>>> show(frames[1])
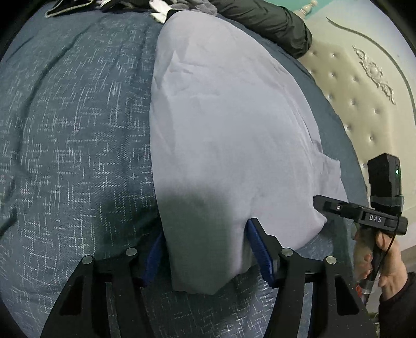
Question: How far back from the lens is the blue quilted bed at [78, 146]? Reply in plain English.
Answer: Its depth is about 9.2 centimetres.

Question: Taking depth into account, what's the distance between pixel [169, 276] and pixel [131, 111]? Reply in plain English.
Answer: Around 13.6 centimetres.

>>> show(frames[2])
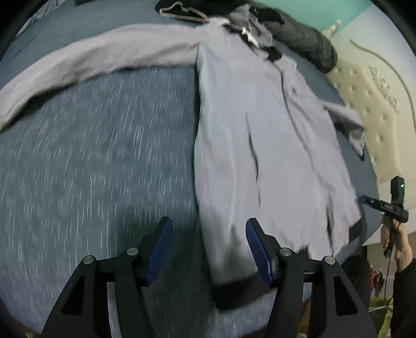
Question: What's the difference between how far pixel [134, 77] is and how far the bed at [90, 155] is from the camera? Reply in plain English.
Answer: Around 5.2 centimetres deeper.

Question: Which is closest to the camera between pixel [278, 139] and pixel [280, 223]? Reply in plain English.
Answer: Pixel [280, 223] is the nearer one.

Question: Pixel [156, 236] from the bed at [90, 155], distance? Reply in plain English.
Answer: About 12.4 centimetres apart.

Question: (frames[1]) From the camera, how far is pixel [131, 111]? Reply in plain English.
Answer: That's 12.1 centimetres.

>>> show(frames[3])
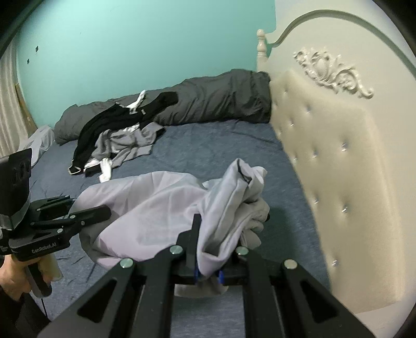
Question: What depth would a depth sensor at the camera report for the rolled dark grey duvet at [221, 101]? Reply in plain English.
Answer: 75.2 centimetres, roughly.

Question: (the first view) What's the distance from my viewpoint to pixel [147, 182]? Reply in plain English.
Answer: That's 11.7 centimetres.

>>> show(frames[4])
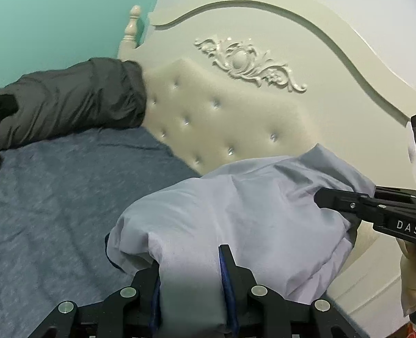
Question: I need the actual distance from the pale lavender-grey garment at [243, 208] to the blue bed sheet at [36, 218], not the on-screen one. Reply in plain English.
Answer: Just about 48.9 centimetres.

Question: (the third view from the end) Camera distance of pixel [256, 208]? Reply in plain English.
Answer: Around 18.6 centimetres.

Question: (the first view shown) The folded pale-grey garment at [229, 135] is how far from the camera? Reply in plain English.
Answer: About 13.4 centimetres from the camera.

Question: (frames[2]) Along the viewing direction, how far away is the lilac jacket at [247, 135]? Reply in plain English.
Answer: Depth: 22.3 centimetres.

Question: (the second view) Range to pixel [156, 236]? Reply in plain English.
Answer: I'd estimate 8.8 centimetres.

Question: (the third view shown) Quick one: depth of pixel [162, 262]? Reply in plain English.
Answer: I'd say 6.6 centimetres.

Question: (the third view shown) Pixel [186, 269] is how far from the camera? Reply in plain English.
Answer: About 6.7 centimetres from the camera.

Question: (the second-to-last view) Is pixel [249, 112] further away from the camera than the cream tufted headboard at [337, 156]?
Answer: Yes.

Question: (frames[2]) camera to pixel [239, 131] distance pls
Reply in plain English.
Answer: Looks like 21.8 centimetres.

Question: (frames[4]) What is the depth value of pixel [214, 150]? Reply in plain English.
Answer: The camera is 62.2 centimetres from pixel [214, 150].

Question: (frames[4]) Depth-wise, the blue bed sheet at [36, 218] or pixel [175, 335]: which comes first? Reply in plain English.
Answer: Going with pixel [175, 335].

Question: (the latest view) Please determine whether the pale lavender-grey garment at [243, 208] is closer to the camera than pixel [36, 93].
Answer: Yes.

